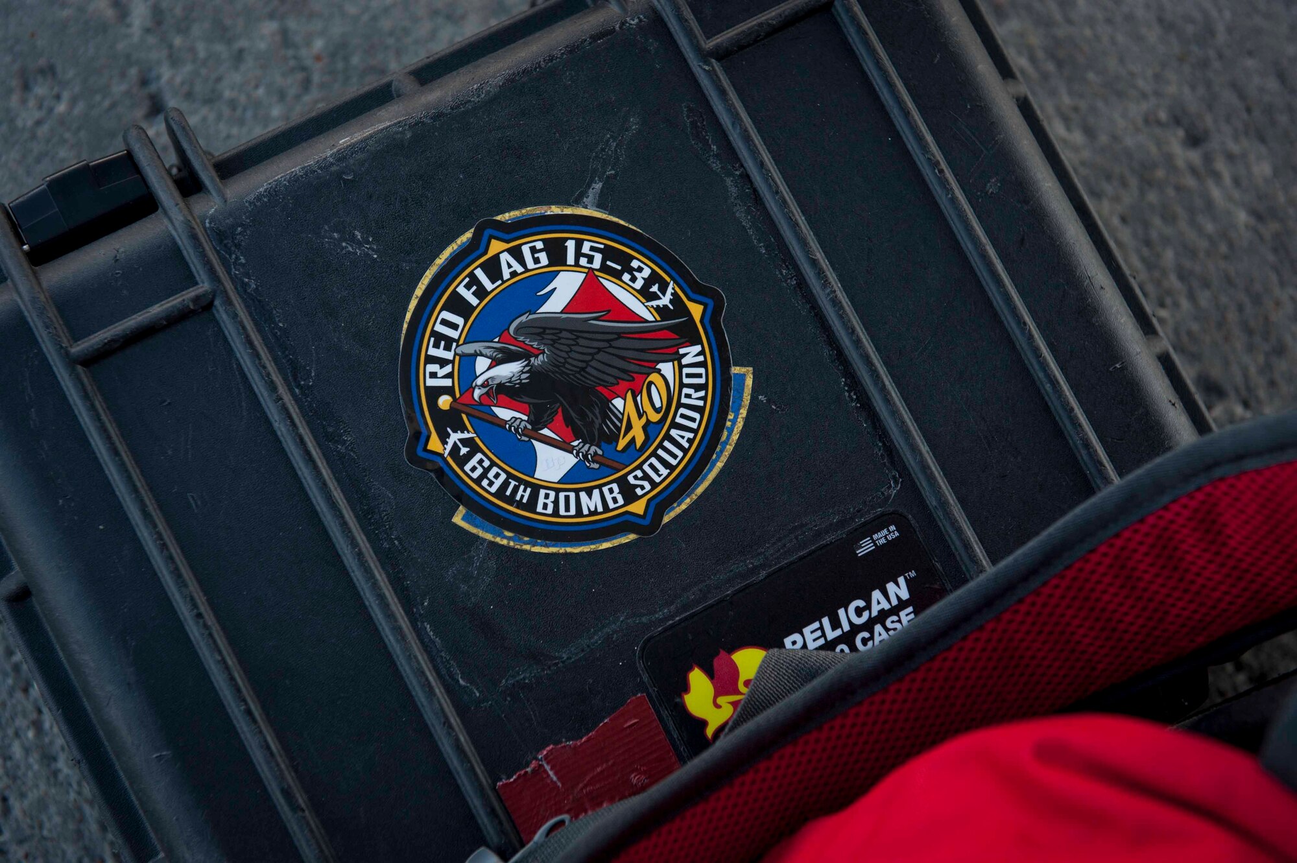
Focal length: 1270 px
For the black outer ring, the width is 10.0 cm.
